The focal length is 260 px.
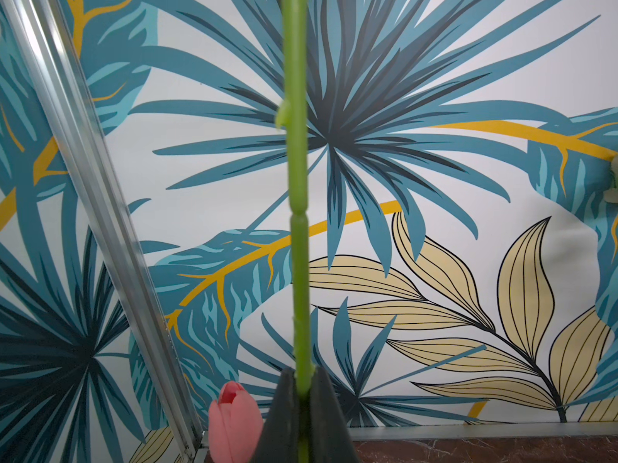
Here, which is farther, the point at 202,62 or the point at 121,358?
the point at 121,358

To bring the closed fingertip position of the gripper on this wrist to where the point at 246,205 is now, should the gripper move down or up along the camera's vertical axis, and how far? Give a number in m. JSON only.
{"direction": "up", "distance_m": 0.083}

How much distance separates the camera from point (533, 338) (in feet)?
1.366

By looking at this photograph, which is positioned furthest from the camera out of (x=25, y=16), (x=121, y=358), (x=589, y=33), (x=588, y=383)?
(x=588, y=383)

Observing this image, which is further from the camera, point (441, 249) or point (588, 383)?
point (588, 383)

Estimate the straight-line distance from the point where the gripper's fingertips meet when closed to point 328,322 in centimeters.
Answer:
33.0

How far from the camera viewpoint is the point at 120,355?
36.4cm

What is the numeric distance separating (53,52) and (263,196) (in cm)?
26.4

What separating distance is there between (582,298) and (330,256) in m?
0.377

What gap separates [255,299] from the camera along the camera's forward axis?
0.400 m

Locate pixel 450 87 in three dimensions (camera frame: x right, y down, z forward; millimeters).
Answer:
(164, -157, 304)

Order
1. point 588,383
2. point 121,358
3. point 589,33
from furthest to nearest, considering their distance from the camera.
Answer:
point 588,383
point 121,358
point 589,33

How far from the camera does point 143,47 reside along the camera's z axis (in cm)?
28.8

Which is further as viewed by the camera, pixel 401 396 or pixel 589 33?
pixel 401 396

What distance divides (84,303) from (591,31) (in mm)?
648

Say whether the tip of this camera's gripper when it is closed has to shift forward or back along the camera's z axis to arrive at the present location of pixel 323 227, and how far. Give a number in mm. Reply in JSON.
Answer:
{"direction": "forward", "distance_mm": 266}

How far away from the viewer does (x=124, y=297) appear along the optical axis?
364mm

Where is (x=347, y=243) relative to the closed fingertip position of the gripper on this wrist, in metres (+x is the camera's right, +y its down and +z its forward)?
(0.056, -0.034, 0.273)

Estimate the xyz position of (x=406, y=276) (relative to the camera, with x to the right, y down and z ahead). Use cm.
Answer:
(14.3, 6.2, 38.5)

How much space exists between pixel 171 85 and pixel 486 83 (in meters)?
0.366

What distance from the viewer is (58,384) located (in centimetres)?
27.6

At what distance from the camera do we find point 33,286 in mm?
258

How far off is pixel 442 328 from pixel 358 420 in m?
0.226

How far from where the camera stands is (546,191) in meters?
0.342

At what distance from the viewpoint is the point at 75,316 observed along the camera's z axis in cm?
30.0

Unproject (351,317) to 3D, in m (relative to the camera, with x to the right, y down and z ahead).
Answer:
(0.066, 0.125, 0.408)

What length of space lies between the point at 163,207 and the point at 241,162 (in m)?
0.127
